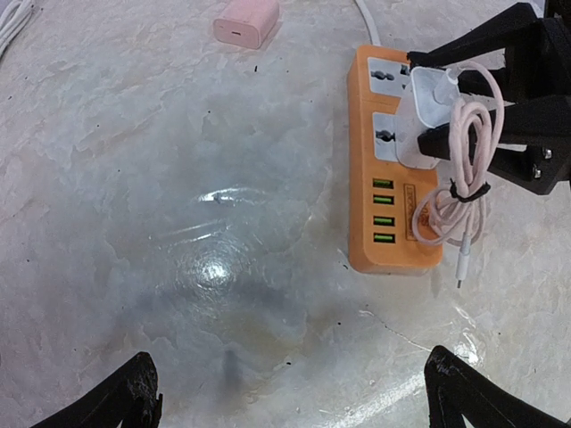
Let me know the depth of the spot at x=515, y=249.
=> Depth: 19.6cm.
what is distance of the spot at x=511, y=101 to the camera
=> The depth is 14.8cm.
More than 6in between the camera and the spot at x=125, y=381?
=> no
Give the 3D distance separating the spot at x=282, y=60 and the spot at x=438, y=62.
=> Around 13.1cm.
